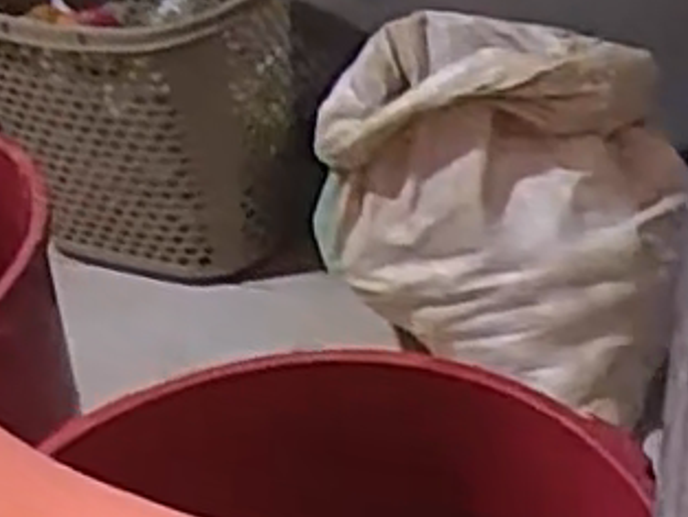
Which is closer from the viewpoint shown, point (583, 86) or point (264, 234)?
point (583, 86)

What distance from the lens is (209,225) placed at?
165.4 centimetres

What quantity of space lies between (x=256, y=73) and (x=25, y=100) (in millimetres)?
283

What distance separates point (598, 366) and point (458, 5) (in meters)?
0.51

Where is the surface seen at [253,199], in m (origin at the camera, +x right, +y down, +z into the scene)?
(-0.108, -0.072, 1.628)

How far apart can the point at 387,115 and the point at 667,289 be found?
0.35 metres

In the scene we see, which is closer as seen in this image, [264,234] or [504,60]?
[504,60]

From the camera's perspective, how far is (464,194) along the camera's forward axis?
1.41 metres

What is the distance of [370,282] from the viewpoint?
1.50 m

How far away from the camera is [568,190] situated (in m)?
1.40

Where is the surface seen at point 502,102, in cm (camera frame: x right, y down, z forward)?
(16.0, -15.8, 134.9)

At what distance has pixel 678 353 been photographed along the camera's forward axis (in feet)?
1.88

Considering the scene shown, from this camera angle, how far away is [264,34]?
1.58m

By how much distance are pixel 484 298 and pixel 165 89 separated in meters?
0.44

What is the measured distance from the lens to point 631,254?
1410mm

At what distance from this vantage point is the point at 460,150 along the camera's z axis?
4.577 ft

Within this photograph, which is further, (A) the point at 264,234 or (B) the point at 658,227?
(A) the point at 264,234

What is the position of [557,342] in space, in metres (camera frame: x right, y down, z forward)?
(0.229, 0.090, 1.435)

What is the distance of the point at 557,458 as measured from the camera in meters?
0.79

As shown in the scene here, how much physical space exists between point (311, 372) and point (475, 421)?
0.362 feet

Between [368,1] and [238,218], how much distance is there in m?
0.33
